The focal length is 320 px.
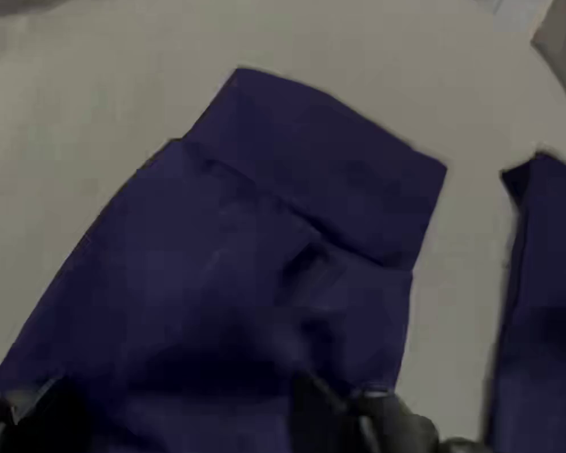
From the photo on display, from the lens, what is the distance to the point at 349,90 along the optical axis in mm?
201

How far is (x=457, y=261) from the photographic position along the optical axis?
168 millimetres

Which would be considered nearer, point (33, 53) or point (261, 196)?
point (261, 196)

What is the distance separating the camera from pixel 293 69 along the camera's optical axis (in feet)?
0.643

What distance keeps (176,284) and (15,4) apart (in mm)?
316

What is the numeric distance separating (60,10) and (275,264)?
26.6 cm

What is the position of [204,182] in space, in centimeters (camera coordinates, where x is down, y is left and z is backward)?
(-1.5, 2.5, -10.4)

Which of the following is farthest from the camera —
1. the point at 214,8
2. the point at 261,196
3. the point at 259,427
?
the point at 214,8

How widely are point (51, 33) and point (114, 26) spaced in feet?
0.162

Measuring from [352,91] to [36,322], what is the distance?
8.30 inches

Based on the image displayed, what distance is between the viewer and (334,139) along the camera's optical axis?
126mm

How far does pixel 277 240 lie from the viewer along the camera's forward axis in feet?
0.336

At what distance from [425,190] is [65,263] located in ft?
0.504

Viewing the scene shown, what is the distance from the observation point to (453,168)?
7.85 inches

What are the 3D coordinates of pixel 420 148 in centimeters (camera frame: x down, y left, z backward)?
(-4.8, -8.9, -19.6)

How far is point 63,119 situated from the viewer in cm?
13.6

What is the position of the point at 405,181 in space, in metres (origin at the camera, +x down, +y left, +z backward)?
(-0.018, -0.050, -0.128)

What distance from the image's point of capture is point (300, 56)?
0.672 feet

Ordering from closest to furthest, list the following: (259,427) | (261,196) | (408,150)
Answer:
1. (259,427)
2. (261,196)
3. (408,150)

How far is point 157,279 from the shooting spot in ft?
0.277

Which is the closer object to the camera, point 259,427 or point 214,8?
point 259,427

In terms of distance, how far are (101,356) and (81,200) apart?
7.9cm

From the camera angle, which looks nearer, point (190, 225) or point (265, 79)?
point (190, 225)
